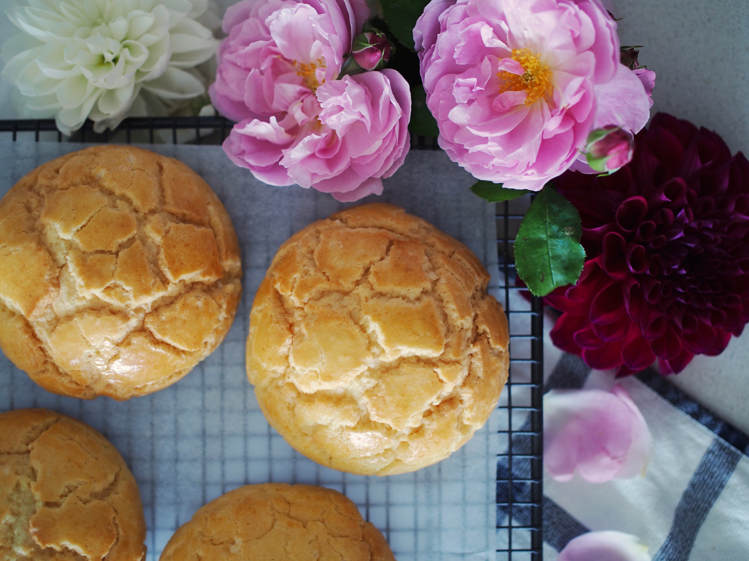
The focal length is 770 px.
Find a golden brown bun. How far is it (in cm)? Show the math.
Location: (377, 342)
Endpoints: (341, 211), (410, 470)
Apparent size = sqrt((410 - 341)**2 + (470 - 211)**2) = 268 px
Actual size ~ 9.9 cm
Distance = focal length * actual size / apparent size = 770 * 9.9 / 268 = 28.4 cm
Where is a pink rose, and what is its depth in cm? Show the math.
Location: (332, 137)
Endpoints: (236, 163), (410, 115)
Apparent size = sqrt((410 - 236)**2 + (163 - 115)**2) = 180 px
Actual size ~ 6.6 cm
Distance = focal length * actual size / apparent size = 770 * 6.6 / 180 = 28.2 cm
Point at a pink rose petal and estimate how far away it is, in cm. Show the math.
Location: (595, 435)
Endpoints: (544, 421), (652, 450)
Apparent size = sqrt((652 - 544)**2 + (450 - 421)**2) = 112 px
Actual size ~ 5.1 cm
Distance = focal length * actual size / apparent size = 770 * 5.1 / 112 = 35.1 cm
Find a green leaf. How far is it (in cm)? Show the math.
Location: (549, 243)
Endpoints: (544, 295), (552, 185)
Apparent size = sqrt((552 - 544)**2 + (295 - 185)**2) = 110 px
Actual size ~ 3.9 cm
Distance = focal length * actual size / apparent size = 770 * 3.9 / 110 = 27.3 cm
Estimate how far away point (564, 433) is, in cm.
35.1
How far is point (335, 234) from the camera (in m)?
0.294
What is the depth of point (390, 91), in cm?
26.6
